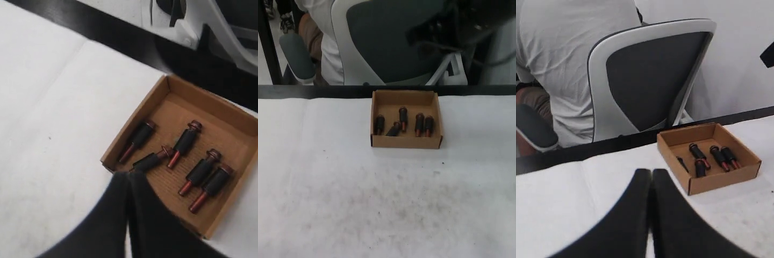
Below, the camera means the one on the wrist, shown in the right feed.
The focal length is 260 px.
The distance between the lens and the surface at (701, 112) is 1461 mm.
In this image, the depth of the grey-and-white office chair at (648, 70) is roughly 689 mm.
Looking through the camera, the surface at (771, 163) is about 561 mm away.
